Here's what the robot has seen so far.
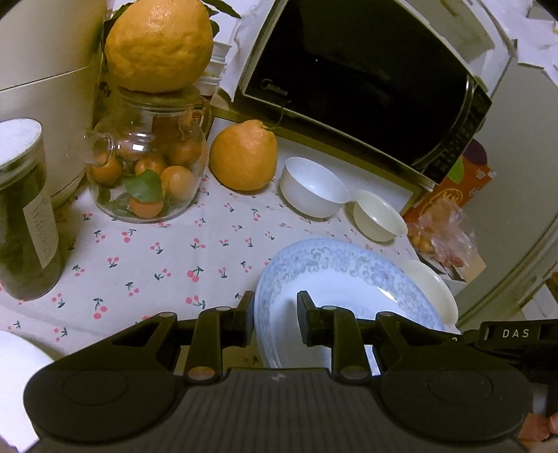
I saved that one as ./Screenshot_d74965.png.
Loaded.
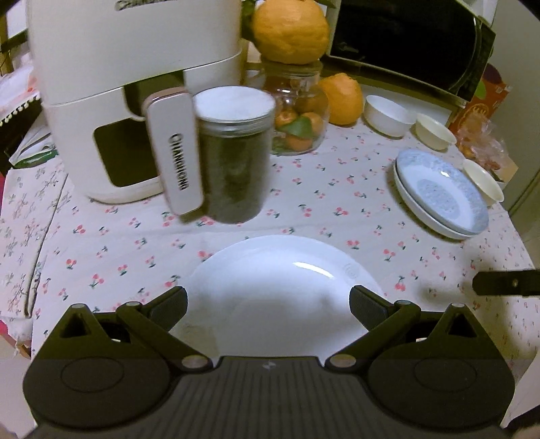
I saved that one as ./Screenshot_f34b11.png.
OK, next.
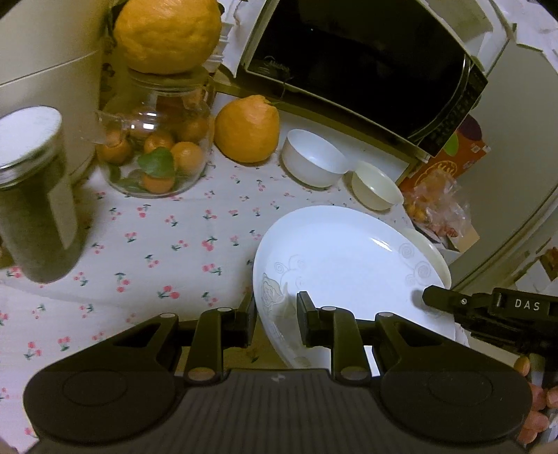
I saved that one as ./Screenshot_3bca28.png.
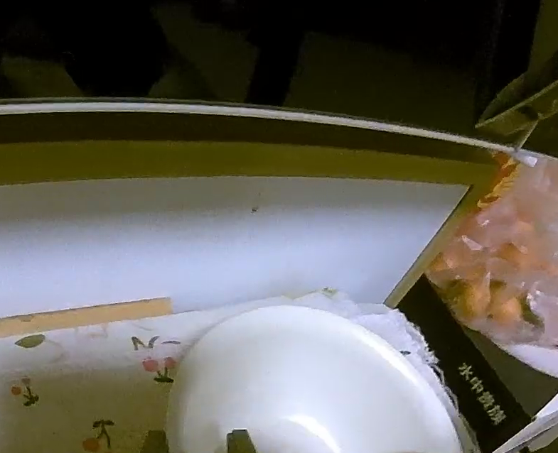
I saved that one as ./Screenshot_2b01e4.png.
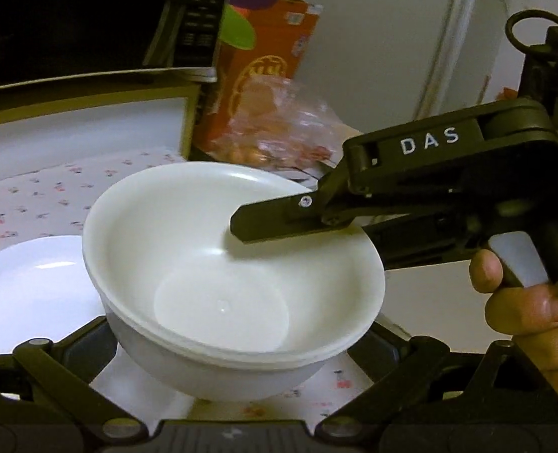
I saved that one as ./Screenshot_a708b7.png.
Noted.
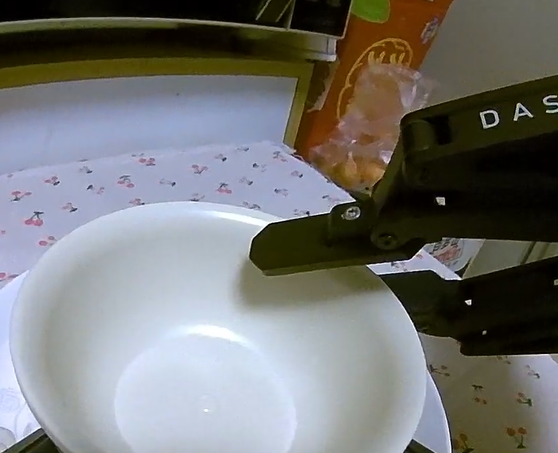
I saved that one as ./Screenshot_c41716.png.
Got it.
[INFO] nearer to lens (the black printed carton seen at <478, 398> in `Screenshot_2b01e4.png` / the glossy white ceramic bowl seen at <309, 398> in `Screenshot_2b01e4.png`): The glossy white ceramic bowl.
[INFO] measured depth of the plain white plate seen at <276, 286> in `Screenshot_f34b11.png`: 0.207 meters.
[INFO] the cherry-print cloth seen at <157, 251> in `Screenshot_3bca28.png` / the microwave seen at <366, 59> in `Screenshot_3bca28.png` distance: 0.357 meters.
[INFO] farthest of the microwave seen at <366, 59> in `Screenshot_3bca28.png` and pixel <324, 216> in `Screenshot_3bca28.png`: The microwave seen at <366, 59> in `Screenshot_3bca28.png`.
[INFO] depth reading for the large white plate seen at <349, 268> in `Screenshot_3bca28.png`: 0.202 meters.
